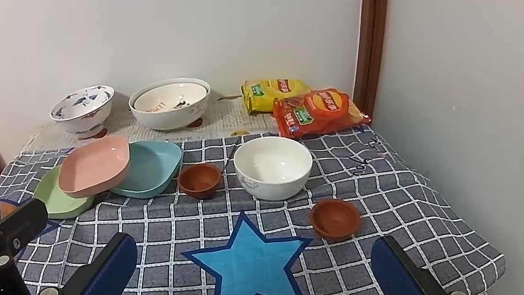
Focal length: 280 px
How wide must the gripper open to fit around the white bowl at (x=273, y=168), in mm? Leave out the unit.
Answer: 119
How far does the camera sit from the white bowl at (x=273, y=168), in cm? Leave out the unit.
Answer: 47.9
